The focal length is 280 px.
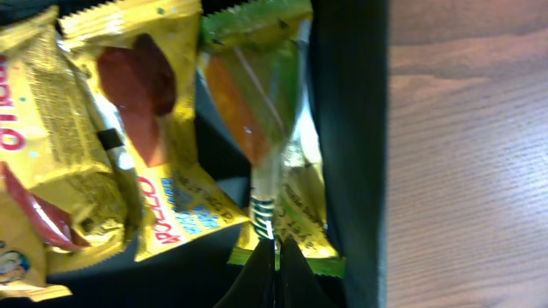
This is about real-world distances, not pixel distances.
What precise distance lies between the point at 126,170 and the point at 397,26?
150 millimetres

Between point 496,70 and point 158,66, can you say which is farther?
point 496,70

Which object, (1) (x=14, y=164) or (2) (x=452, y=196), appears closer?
(1) (x=14, y=164)

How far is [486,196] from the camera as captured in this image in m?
0.176

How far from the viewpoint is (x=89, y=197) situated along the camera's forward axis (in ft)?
0.397

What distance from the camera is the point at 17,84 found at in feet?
0.326

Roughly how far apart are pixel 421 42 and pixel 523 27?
5.4cm

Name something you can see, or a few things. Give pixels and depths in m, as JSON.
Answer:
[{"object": "green packet", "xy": [256, 102], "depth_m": 0.106}]

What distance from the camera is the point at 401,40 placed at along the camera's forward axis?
135 millimetres

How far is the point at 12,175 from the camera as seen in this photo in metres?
0.102

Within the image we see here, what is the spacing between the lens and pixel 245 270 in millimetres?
70

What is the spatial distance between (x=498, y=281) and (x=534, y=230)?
1.83 inches

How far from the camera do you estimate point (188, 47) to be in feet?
0.342

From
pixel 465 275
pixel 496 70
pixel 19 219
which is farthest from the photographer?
pixel 465 275

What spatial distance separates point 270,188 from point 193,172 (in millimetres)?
33

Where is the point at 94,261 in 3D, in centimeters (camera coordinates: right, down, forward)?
(-8.2, 4.8, 12.5)

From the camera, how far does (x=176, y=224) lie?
0.108 metres

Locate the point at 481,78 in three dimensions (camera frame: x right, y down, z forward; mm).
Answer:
(110, -41, 147)
